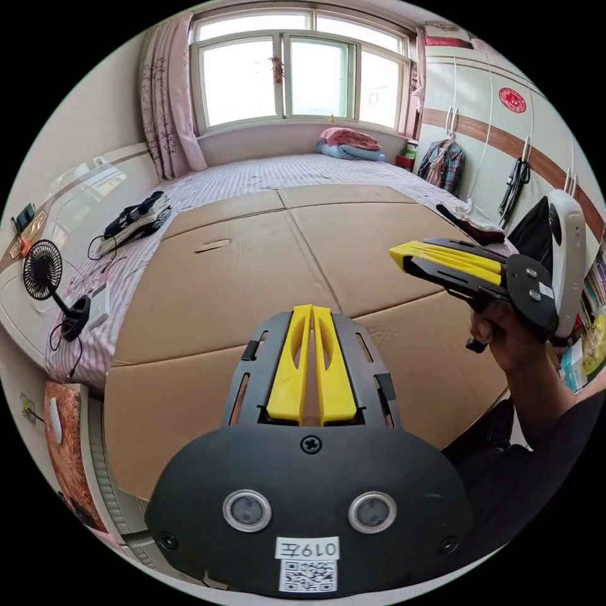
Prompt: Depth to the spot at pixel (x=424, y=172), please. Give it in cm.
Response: around 183.7 centimeters

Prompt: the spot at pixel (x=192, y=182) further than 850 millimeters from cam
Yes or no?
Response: yes

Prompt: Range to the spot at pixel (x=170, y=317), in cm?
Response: around 35.8 centimeters

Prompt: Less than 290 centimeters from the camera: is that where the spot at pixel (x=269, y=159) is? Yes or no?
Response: yes

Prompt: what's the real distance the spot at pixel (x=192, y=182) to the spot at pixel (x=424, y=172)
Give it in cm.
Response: around 316.7 centimeters

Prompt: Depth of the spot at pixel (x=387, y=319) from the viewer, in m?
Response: around 0.338 meters

